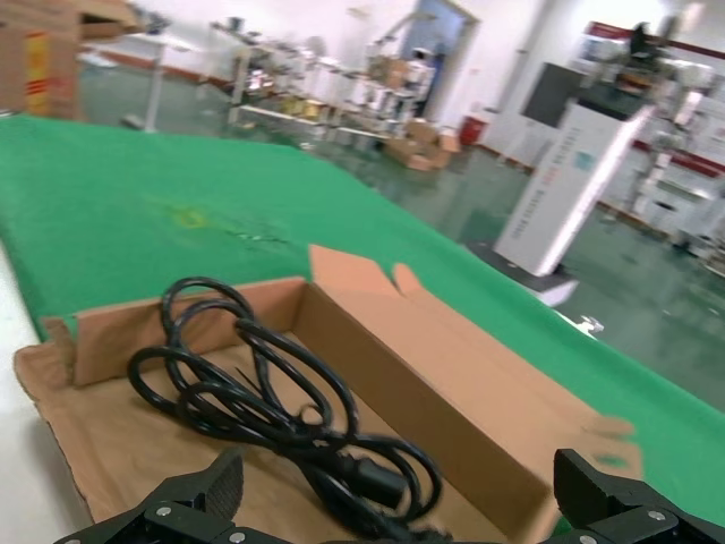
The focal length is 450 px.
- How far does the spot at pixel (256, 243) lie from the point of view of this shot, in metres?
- About 0.512 m.
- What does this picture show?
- It shows a coiled black cable lying in an open cardboard box, with gripper tips in the foreground and a workshop-like room behind.
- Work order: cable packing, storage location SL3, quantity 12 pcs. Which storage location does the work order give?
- SL3
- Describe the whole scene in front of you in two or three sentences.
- An open cardboard box holding a coiled black cable sits on a surface partly covered in green, with the dark tips of my gripper at the bottom edge of the view. Behind it is a blurry, tilted view of a large room with a shiny green floor, a tall white machine, more cardboard boxes and cluttered equipment along the walls.
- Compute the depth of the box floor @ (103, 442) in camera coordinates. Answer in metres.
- About 0.241 m.
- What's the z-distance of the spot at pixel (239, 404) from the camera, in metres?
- About 0.260 m.
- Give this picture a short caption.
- Black cable in an open cardboard box
